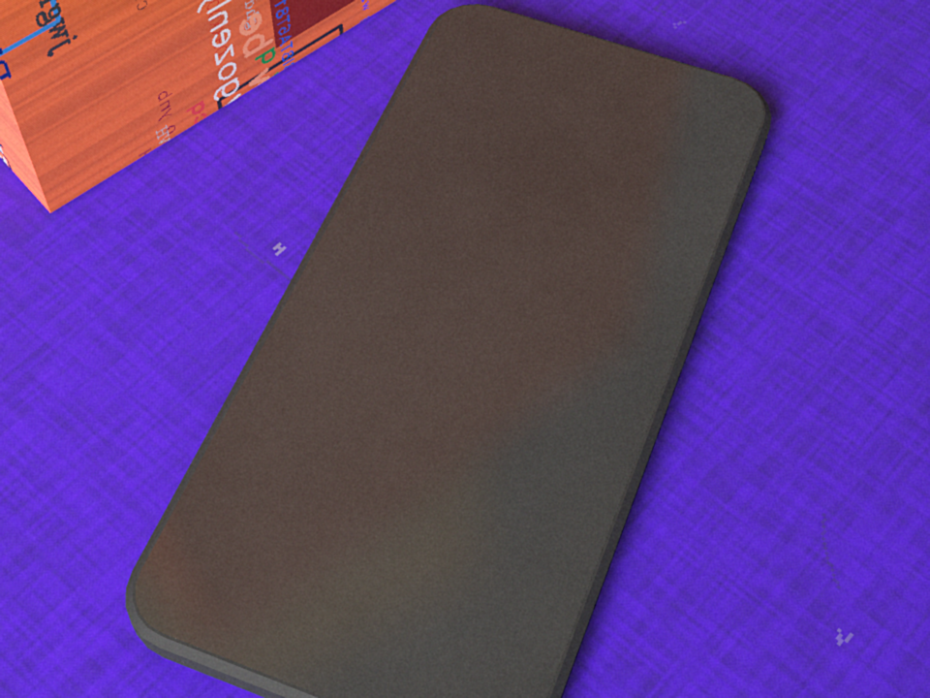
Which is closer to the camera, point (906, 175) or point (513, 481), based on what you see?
point (513, 481)

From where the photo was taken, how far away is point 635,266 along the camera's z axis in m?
0.290

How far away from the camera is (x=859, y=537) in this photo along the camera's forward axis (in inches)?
10.63

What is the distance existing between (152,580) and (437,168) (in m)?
0.101

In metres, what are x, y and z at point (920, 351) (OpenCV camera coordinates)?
(0.088, 0.000, 0.291)

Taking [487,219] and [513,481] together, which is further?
[487,219]

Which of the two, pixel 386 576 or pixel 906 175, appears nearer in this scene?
pixel 386 576

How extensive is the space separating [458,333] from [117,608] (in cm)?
7.9

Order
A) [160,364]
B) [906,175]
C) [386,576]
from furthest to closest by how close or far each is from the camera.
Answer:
[906,175]
[160,364]
[386,576]

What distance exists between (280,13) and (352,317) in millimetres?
72

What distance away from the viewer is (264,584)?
0.837 ft

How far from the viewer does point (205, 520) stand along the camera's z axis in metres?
0.261

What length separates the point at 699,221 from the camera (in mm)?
296

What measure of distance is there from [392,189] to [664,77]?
0.064 m

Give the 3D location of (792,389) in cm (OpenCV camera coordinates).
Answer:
(6.3, 0.8, 28.6)

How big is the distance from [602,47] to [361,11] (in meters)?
0.054

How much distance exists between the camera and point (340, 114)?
0.320m

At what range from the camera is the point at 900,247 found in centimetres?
30.3

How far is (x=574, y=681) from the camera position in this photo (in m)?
0.255

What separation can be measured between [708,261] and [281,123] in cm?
9.6

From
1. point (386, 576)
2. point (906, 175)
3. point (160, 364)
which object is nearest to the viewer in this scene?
point (386, 576)

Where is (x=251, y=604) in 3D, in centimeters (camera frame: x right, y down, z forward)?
(-3.6, 4.3, 25.3)

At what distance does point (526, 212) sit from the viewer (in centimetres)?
29.7
